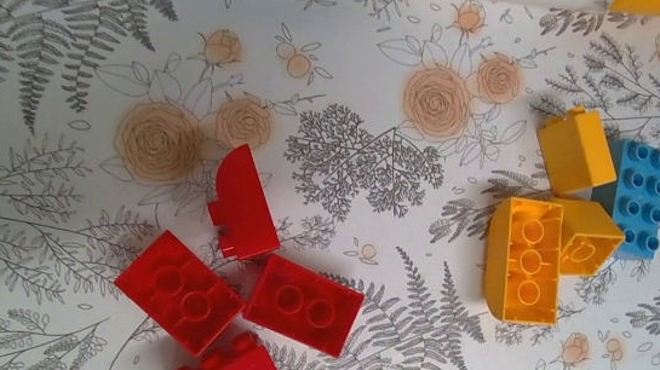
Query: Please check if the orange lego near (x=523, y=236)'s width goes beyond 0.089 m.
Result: no
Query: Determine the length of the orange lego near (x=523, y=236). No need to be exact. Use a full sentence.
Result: The longest side of the orange lego near (x=523, y=236) is approximately 0.06 m.
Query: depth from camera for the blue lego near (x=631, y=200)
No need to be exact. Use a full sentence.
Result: In this image, the depth of the blue lego near (x=631, y=200) is roughly 0.26 m.
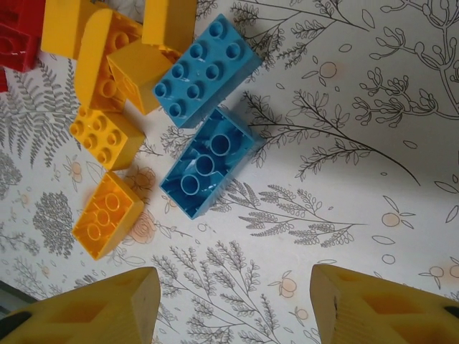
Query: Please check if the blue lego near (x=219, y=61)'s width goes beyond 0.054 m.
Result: no
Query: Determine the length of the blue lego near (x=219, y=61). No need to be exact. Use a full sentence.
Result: The longest side of the blue lego near (x=219, y=61) is approximately 0.06 m.
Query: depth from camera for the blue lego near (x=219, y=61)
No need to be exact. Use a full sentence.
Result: In this image, the depth of the blue lego near (x=219, y=61) is roughly 0.16 m.
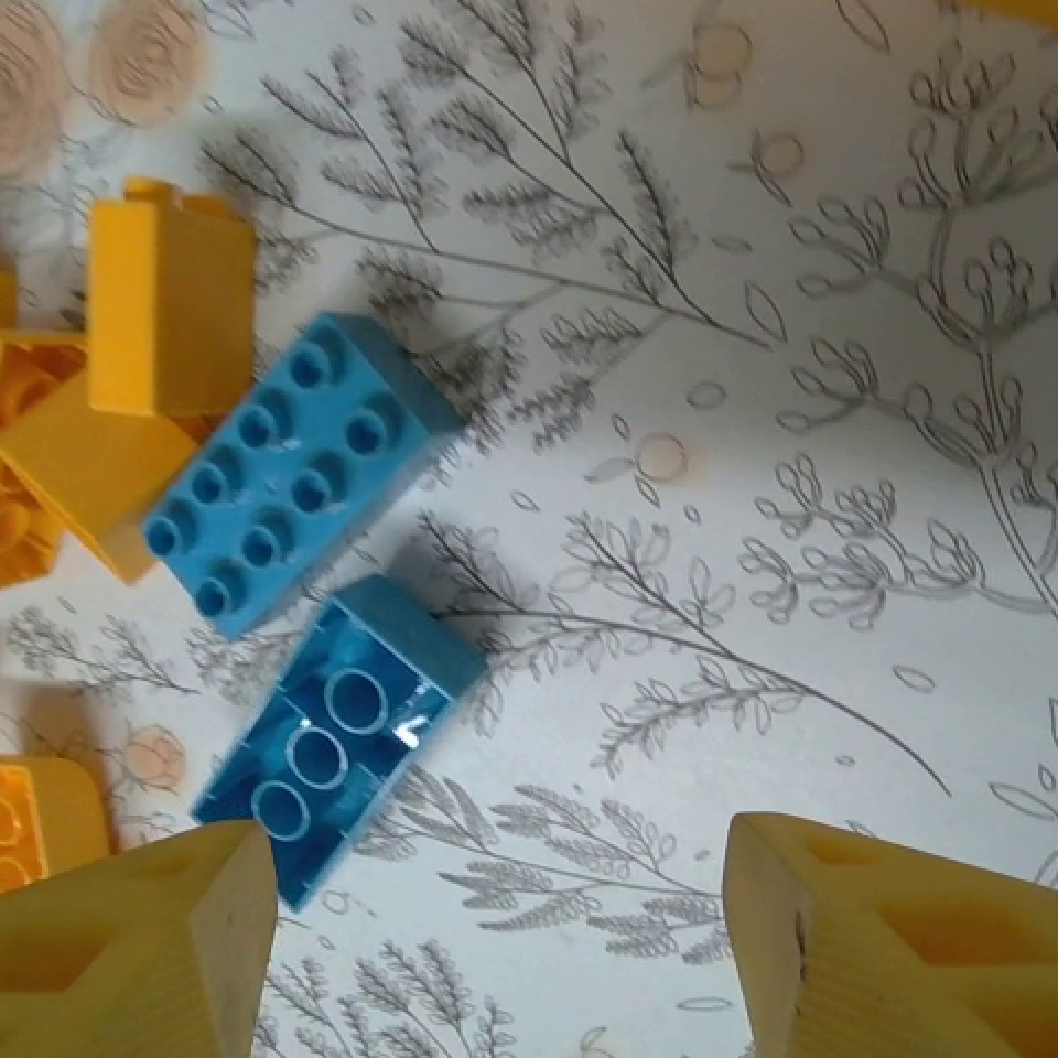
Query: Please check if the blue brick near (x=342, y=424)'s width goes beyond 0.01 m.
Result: yes
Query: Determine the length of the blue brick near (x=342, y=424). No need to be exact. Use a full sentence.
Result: The longest side of the blue brick near (x=342, y=424) is approximately 0.07 m.
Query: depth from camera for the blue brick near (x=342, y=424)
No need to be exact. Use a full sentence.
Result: In this image, the depth of the blue brick near (x=342, y=424) is roughly 0.15 m.
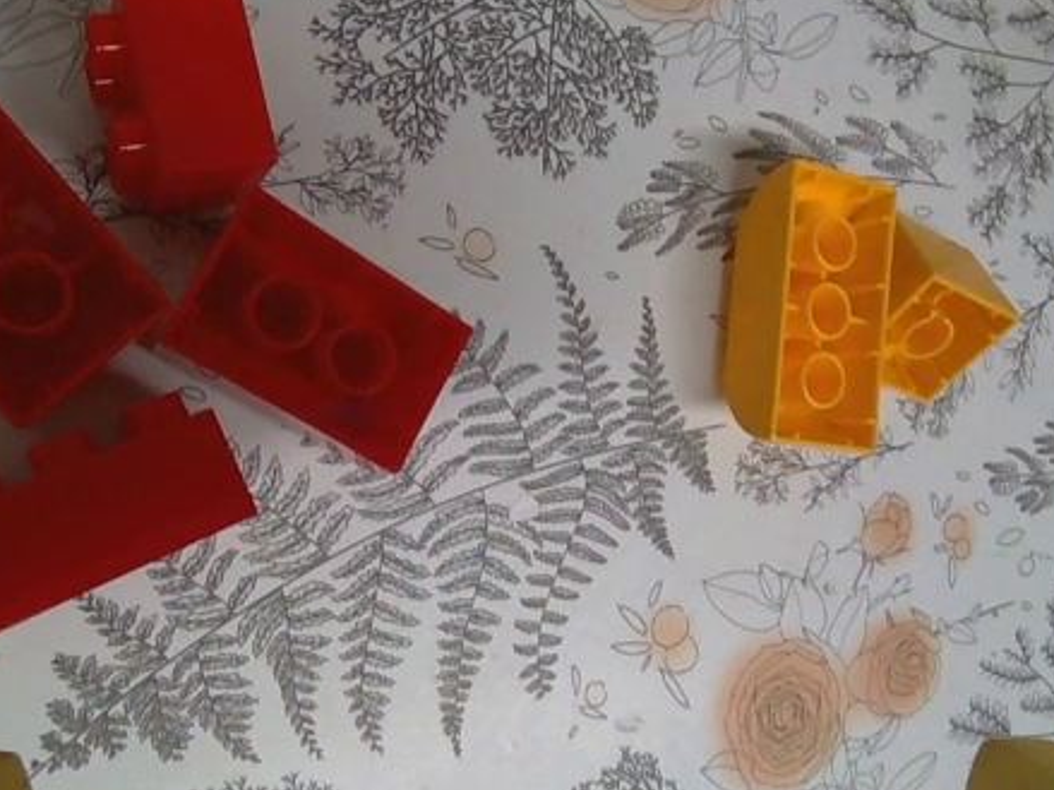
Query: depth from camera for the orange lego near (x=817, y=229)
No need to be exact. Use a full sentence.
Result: In this image, the depth of the orange lego near (x=817, y=229) is roughly 0.21 m.
